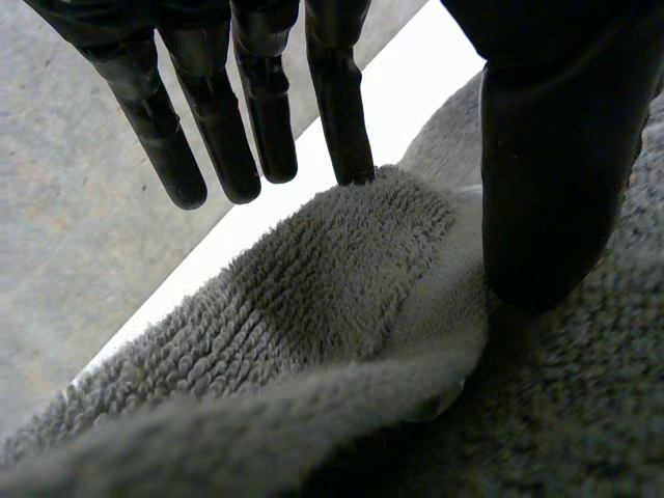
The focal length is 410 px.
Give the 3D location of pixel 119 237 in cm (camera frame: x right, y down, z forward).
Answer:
(-27.1, -2.0, 51.6)

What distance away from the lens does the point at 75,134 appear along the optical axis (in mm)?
474

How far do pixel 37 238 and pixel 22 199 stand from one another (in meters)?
0.047

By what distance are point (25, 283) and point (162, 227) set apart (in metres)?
0.168

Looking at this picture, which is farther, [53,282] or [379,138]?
[53,282]

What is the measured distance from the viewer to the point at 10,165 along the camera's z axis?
1.493ft

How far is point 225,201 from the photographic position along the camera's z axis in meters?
0.562

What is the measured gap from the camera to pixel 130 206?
1.685 feet

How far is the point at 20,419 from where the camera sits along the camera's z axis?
507 millimetres

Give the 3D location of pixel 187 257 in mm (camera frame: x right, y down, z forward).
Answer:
(-197, 7, 549)

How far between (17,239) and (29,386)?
18.7 cm

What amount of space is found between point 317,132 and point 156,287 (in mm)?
300

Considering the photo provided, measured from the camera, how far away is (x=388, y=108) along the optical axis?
40.7cm

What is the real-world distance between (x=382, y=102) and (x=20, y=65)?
1.301 ft

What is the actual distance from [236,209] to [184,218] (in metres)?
0.070

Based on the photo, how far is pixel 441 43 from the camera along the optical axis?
1.409 feet

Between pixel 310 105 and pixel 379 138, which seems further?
pixel 310 105

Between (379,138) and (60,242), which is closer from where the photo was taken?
(379,138)

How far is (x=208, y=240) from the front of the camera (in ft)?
1.776

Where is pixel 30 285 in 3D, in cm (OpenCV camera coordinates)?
(-36.4, 4.0, 48.5)

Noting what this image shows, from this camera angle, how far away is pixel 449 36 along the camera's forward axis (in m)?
0.425
